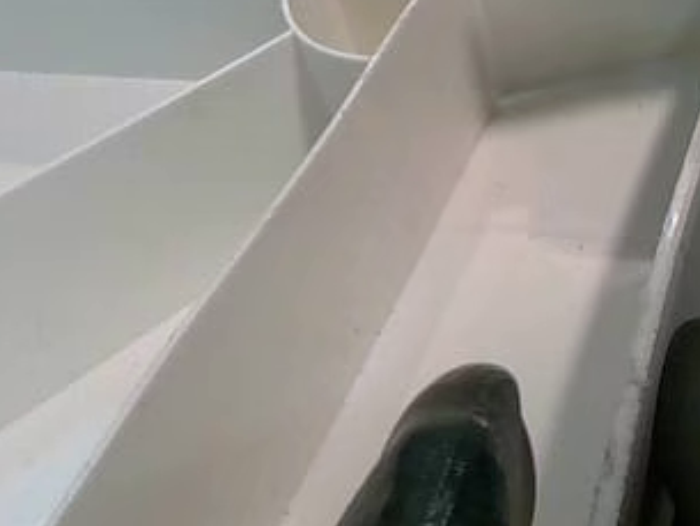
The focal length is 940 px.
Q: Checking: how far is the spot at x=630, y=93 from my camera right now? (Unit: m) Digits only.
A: 0.188
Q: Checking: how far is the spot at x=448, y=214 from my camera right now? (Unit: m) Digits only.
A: 0.184
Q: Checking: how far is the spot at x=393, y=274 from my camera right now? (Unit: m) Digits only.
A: 0.169
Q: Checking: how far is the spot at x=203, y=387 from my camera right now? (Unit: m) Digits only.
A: 0.127
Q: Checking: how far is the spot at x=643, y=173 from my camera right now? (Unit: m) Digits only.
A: 0.168
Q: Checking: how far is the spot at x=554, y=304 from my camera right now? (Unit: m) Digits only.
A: 0.154
